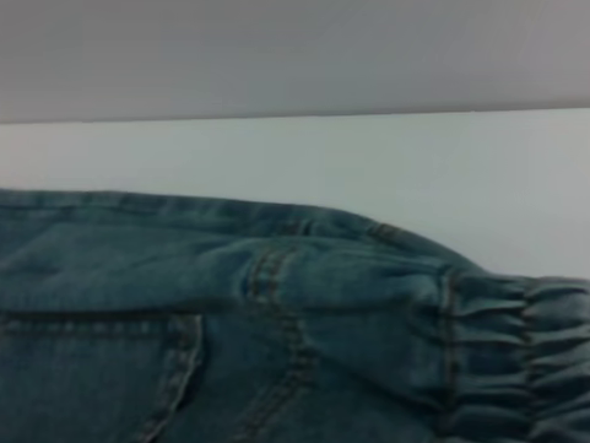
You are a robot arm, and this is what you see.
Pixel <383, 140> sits 339 mm from the camera.
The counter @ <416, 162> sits 325 mm from the camera.
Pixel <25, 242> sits 355 mm from the camera.
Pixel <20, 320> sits 322 mm from the camera.
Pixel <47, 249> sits 344 mm from the camera.
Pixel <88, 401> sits 287 mm from the camera.
